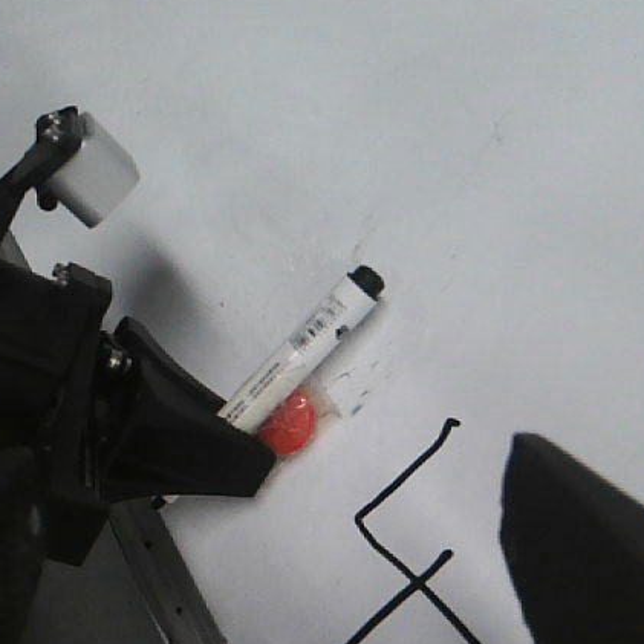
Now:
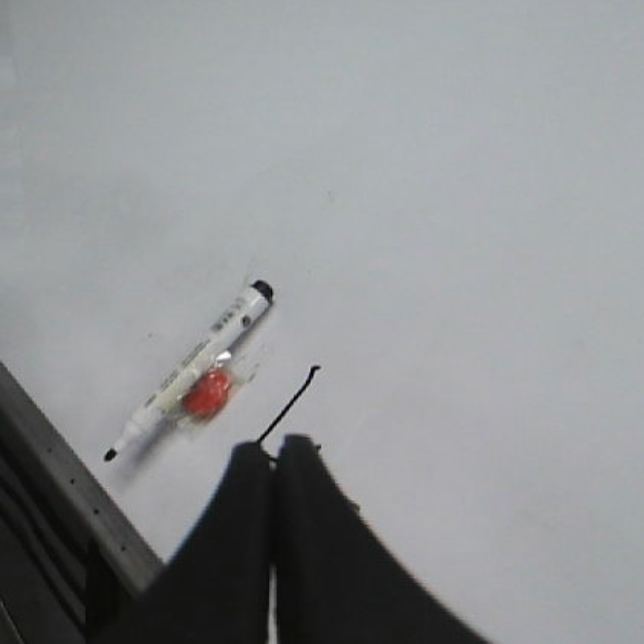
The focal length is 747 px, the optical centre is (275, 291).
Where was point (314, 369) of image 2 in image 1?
[450, 424]
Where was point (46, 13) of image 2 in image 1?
out of view
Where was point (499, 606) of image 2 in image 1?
out of view
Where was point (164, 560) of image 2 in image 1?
[227, 643]
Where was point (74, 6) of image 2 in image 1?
out of view
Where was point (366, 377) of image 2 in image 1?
hidden
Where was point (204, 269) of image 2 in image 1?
[297, 219]
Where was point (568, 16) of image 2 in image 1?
out of view
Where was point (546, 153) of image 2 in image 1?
out of view
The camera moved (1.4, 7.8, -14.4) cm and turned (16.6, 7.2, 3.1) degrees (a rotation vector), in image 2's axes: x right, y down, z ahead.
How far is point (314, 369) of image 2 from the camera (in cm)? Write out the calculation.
Same point in image 1: (450, 424)
Lens distortion: small
Corrected for the turn = (450, 424) rotated by (-16.6, -7.2, -3.1) degrees = (379, 652)
Disparity in y = 652 - 369 = 283 px
Pixels from centre = 652 - 291 = 361 px
Depth = (focal length * move down - pixels from centre * move ahead) / disparity = (747 * 7.8 - 361 * (-14.4)) / 283 = (5826.6 - (-5198.4)) / 283 = 11025 / 283 = 39.0 cm
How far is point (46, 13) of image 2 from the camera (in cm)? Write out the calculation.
Same point in image 1: out of view, so can't triangulate
Estimated depth ≈ 75.5 cm
